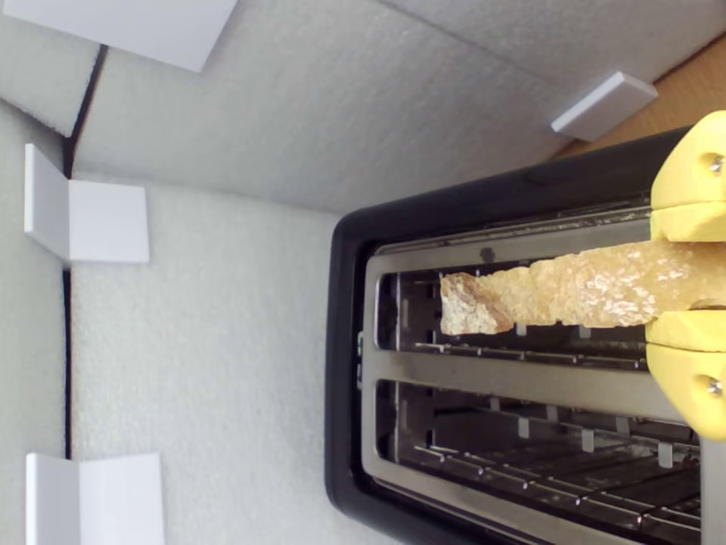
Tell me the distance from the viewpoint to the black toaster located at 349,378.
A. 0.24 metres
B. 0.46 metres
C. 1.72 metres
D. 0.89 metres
B

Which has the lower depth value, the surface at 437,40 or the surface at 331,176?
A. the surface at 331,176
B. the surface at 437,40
B

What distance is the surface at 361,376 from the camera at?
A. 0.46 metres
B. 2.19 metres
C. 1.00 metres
A

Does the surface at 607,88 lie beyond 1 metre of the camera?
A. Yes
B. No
B

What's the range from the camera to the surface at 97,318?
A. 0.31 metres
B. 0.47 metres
B

